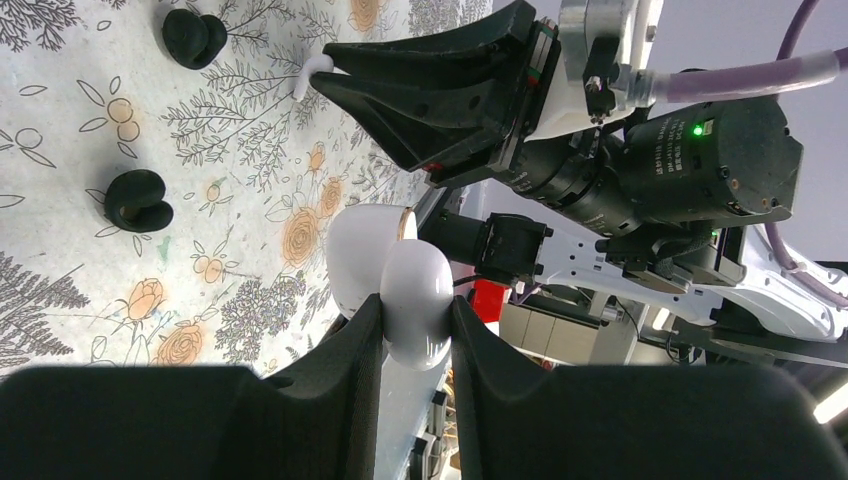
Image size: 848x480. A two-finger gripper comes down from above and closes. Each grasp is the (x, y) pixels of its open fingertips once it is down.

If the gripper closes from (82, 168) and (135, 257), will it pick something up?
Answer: No

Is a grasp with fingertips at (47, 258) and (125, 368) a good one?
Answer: No

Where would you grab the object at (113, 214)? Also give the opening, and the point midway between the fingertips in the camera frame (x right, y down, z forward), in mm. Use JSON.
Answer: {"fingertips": [[134, 106], [135, 283]], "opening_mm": 72, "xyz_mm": [-116, -18, 170]}

